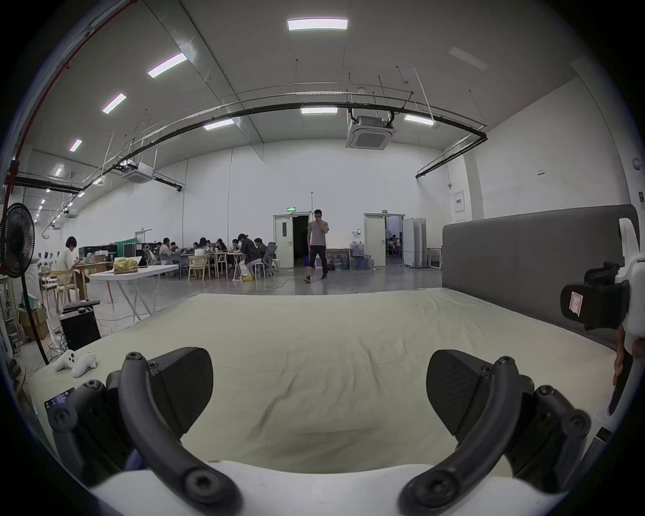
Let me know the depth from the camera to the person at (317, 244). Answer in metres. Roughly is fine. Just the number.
5.0
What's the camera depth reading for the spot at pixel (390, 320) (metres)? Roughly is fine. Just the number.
0.8
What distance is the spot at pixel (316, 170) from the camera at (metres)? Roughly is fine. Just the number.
7.1
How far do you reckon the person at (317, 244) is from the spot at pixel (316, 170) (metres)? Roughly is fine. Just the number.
3.8
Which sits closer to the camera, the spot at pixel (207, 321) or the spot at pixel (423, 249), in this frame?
spot at pixel (207, 321)
